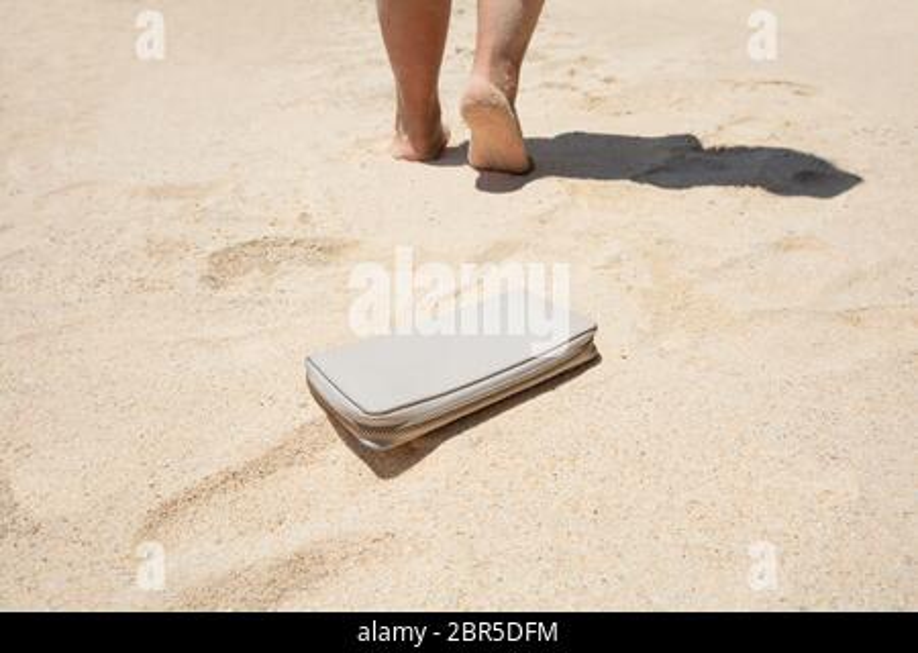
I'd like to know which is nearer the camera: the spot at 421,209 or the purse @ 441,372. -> The purse @ 441,372
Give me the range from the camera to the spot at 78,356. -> 82.4 cm
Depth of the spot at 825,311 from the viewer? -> 83.1 cm
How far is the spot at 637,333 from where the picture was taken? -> 82.4 cm
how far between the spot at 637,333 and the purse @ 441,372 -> 16.3 cm
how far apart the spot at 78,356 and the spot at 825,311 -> 55.3 cm
